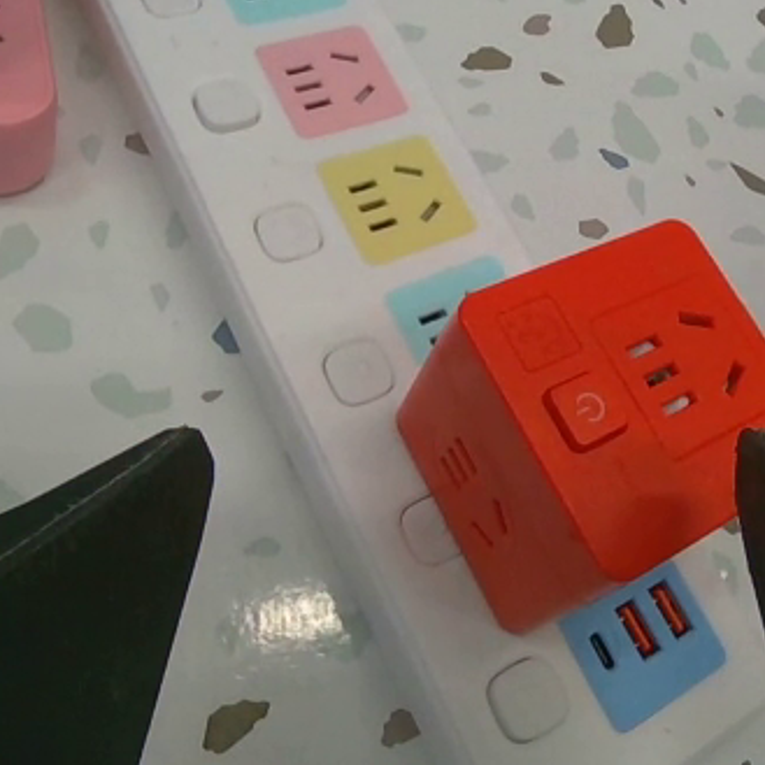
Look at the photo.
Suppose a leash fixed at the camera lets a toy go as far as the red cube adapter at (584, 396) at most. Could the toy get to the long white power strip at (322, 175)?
No
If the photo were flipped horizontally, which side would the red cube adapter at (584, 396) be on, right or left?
Left
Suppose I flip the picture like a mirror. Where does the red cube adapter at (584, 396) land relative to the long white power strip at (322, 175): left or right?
Left
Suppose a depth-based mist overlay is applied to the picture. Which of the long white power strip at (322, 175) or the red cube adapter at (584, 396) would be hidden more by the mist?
The long white power strip
